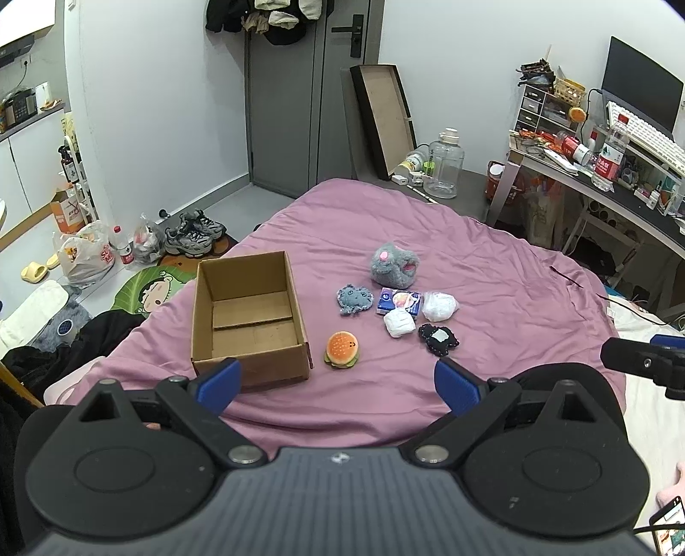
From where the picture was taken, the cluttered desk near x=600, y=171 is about 0.575 m away.
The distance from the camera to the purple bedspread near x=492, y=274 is 0.640 m.
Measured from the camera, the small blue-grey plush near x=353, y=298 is 0.558 m away.
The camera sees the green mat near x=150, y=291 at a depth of 1.150 m.
